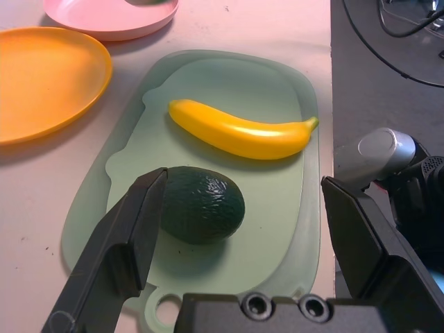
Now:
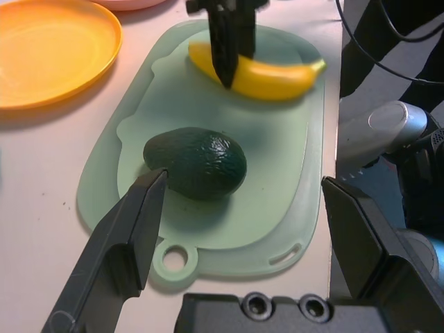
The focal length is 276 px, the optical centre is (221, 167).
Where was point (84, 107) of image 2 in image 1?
[72, 141]
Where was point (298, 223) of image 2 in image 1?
[299, 265]
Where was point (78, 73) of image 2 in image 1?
[65, 106]
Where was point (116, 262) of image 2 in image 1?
on the gripper
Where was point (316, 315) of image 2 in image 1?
on the gripper
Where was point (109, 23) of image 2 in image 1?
[99, 55]
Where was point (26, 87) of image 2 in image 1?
[9, 120]
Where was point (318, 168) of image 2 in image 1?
[316, 205]
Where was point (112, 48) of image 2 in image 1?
[101, 79]
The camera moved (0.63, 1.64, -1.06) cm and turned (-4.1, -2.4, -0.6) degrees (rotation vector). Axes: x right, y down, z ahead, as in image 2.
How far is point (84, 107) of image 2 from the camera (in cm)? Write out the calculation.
In image 1: (72, 141)
Lens distortion: small
Without the rotation = (72, 141) rotated by (4.1, 2.4, 0.6) degrees = (86, 120)
Parallax in y = 120 - 107 = 13 px
Pixels from centre = 120 - 167 = -47 px
Depth = (focal length × move down - pixels from centre × move ahead) / parallax = (276 × 1.64 - (-47) × (-1.06)) / 13 = (452.64 - 49.82) / 13 = 402.82 / 13 = 31.0 cm
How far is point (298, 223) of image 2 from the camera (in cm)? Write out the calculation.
In image 1: (299, 265)
Lens distortion: small
Without the rotation = (299, 265) rotated by (4.1, 2.4, 0.6) degrees = (309, 245)
Parallax in y = 245 - 223 = 22 px
Pixels from centre = 245 - 167 = 78 px
Depth = (focal length × move down - pixels from centre × move ahead) / parallax = (276 × 1.64 - 78 × (-1.06)) / 22 = (452.64 - (-82.68)) / 22 = 535.32 / 22 = 24.3 cm
